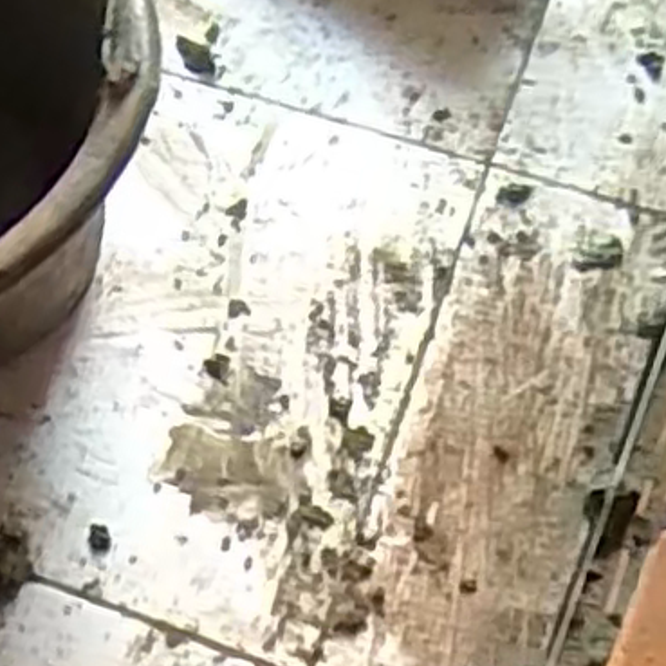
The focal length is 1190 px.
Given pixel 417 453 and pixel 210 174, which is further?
pixel 210 174

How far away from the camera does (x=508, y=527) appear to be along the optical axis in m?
0.58

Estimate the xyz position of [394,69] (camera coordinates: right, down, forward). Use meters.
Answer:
(0.037, -0.159, 0.707)

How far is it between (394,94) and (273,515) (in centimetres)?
26.6

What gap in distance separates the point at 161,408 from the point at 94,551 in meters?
0.08

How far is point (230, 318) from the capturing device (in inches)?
25.00

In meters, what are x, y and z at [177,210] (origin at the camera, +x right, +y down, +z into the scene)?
(-0.087, -0.069, 0.666)

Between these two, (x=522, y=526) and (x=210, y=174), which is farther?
(x=210, y=174)

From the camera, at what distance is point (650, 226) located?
2.176 feet

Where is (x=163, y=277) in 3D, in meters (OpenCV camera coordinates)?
(-0.093, -0.031, 0.647)

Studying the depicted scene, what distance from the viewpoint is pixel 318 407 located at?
0.61 m

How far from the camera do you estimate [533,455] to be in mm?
601

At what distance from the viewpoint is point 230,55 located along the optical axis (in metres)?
0.71

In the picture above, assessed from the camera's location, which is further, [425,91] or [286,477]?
[425,91]

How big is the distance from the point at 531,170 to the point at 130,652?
1.112 ft

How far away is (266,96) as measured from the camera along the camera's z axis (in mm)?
703

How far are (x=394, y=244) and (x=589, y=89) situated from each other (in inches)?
6.52

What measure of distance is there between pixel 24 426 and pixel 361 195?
8.71 inches

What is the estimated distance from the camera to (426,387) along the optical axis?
0.62m

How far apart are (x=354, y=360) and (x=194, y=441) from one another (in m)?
0.09

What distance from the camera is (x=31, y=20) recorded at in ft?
1.90
